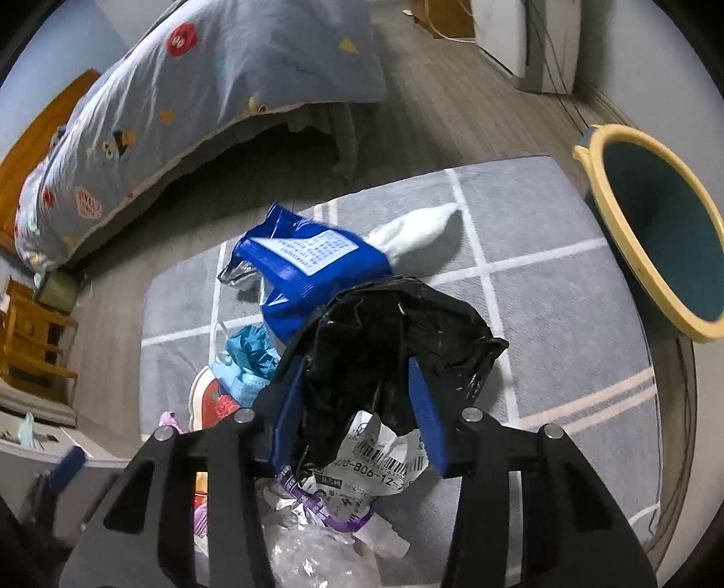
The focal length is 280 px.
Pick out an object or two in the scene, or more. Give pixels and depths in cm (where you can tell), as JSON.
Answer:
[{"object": "black bag", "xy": [385, 335], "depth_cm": 11.9}, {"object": "bin", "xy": [656, 240]}]

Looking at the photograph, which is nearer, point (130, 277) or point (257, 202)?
point (257, 202)

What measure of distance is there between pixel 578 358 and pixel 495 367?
0.068 m

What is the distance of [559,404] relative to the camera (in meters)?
0.145

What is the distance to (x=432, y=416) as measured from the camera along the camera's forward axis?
7.7 cm

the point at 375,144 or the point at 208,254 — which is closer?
the point at 208,254

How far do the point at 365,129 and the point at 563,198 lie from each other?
55.9 cm

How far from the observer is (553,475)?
4.6 centimetres

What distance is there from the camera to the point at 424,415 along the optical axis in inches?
3.35

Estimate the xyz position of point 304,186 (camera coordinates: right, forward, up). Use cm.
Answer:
(-12.8, 61.5, 26.1)

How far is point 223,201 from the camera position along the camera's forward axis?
69.2 cm

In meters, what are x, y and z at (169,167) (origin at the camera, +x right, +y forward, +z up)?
(-0.484, 0.532, 0.329)

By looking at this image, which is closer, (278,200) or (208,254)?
(208,254)

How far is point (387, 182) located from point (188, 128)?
1.518ft

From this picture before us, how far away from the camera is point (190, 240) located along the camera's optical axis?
0.674 meters

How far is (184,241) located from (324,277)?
2.440ft

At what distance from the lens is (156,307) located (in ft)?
0.936

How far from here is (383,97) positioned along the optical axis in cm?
43.0
